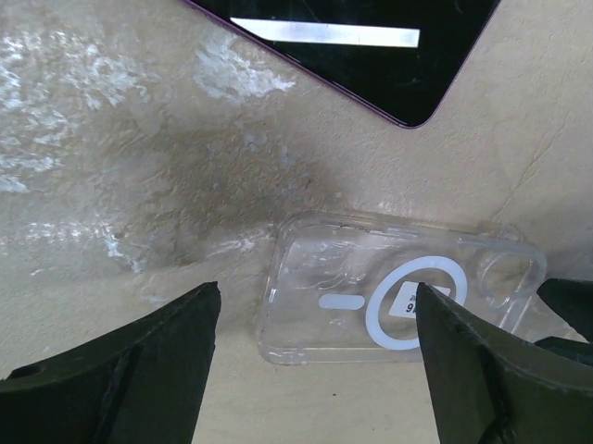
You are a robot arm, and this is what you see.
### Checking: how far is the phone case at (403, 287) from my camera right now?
Somewhere near 19.2cm.

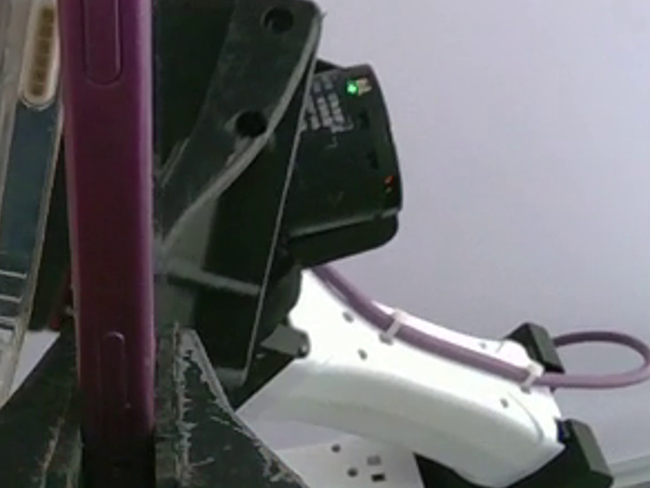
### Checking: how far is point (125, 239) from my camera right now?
Somewhere near 9.7cm.

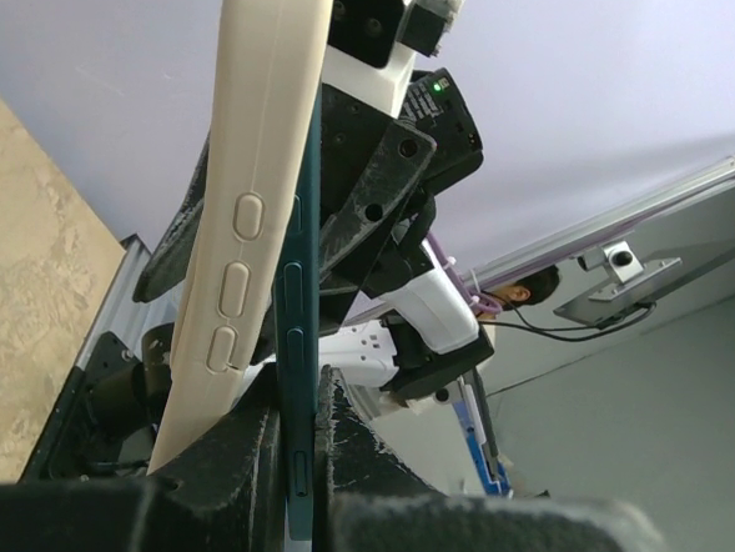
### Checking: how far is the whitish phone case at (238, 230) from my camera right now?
Somewhere near 7.9cm.

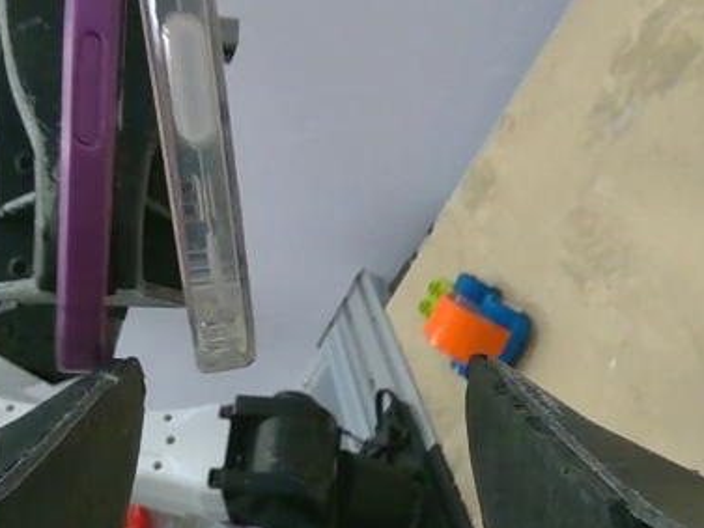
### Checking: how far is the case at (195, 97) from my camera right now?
Somewhere near 12.7cm.

